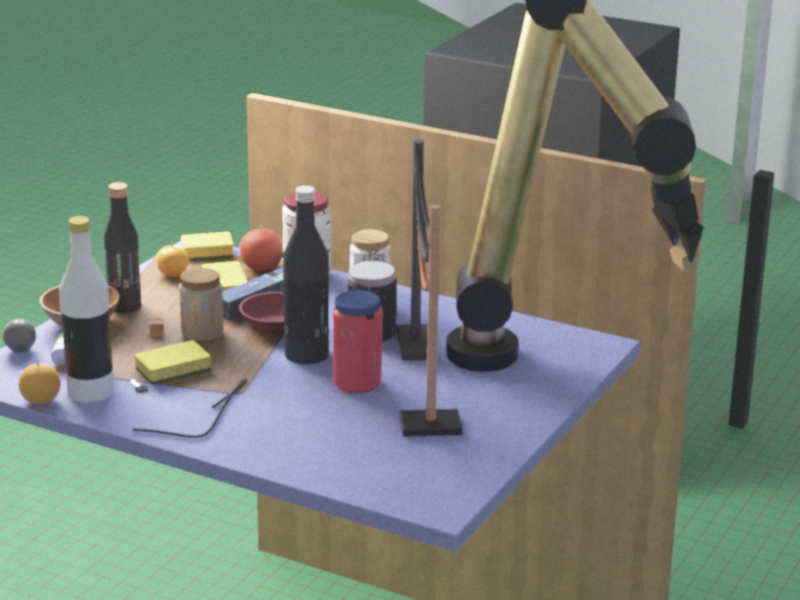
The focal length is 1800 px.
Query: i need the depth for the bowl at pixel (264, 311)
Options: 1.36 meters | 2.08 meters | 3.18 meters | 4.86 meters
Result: 3.18 meters
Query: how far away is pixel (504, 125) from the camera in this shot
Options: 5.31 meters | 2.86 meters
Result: 2.86 meters
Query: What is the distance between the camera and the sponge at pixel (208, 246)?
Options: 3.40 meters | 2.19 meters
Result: 3.40 meters
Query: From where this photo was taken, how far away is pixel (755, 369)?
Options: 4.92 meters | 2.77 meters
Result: 4.92 meters
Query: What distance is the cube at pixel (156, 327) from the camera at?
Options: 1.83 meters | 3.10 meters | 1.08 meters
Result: 3.10 meters
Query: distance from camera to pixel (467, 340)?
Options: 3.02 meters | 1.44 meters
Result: 3.02 meters
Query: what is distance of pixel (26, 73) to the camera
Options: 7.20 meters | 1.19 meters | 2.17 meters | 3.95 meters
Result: 7.20 meters
